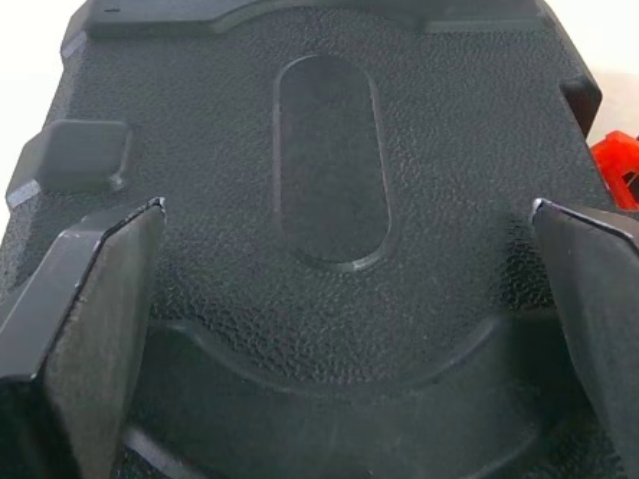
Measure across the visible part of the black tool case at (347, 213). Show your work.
True span ≈ 10.3 cm
Endpoints: (10, 213), (613, 213)
Apparent span = 613 − 10 = 603 px
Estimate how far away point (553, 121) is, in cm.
12.1
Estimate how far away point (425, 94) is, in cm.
12.4
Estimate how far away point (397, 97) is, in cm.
12.3
